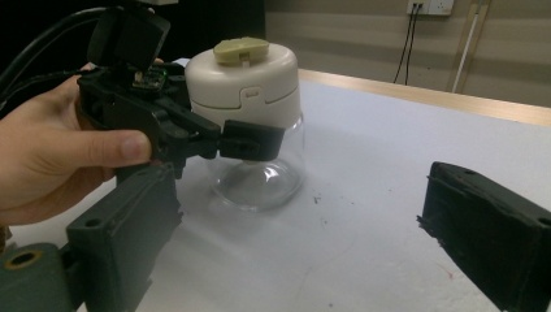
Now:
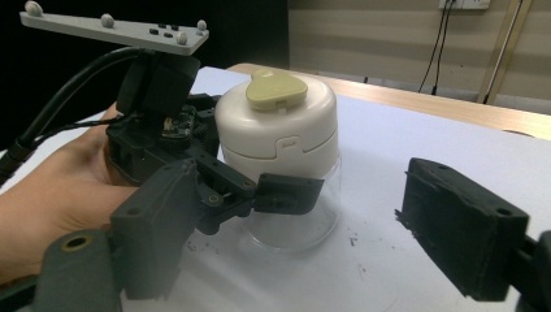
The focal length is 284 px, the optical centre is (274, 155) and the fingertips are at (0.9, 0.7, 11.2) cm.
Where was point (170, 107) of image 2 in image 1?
[140, 56]
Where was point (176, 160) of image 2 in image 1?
[145, 105]
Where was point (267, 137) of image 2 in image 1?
[231, 87]
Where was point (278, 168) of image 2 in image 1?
[242, 117]
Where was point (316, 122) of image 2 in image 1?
[277, 76]
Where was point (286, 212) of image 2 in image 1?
[250, 157]
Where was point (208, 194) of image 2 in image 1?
[174, 129]
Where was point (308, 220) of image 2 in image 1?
[274, 180]
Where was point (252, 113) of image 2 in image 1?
[218, 67]
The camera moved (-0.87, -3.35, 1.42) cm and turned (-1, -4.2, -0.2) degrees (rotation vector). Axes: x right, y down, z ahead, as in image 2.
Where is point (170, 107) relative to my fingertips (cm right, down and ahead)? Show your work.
Same point in image 1: (140, 56)
Lens distortion: small
With the camera's turn undone = (140, 56) rotated by (1, 4.2, 0.2) degrees = (164, 53)
Disparity in y = 53 - 107 = -54 px
Pixels from centre = 53 - 155 = -102 px
Depth = (focal length × move down - pixels from centre × move ahead) / disparity = (284 × (-3.35) - (-102) × 1.42) / (-54) = (-951.4 - (-144.84)) / (-54) = -806.56 / (-54) = 14.9 cm
Right of the camera = (x - centre x) × depth / focal length = (170 - 274) × 14.9 / 284 = -5.5 cm
Down from the camera = (y - centre y) × depth / focal length = (107 - 155) × 14.9 / 284 = -2.5 cm
From the fingertips = (right, down, depth) - fingertips = (-5.5, -2.5, 14.9) - (0.9, 0.7, 11.2) = (-6.4, -3.2, 3.7) cm
Would the fingertips close on that exact spot? no
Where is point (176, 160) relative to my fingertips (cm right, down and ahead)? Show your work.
Same point in image 1: (145, 105)
Lens distortion: small
With the camera's turn undone = (145, 105) rotated by (1, 4.2, 0.2) degrees = (169, 101)
Disparity in y = 101 - 160 = -59 px
Pixels from centre = 101 - 155 = -54 px
Depth = (focal length × move down - pixels from centre × move ahead) / disparity = (284 × (-3.35) - (-54) × 1.42) / (-59) = (-951.4 - (-76.68)) / (-59) = -874.72 / (-59) = 14.8 cm
Right of the camera = (x - centre x) × depth / focal length = (176 - 274) × 14.8 / 284 = -5.1 cm
Down from the camera = (y - centre y) × depth / focal length = (160 - 155) × 14.8 / 284 = 0.3 cm
From the fingertips = (right, down, depth) - fingertips = (-5.1, 0.3, 14.8) - (0.9, 0.7, 11.2) = (-6.0, -0.4, 3.6) cm
Would the fingertips close on that exact spot? no
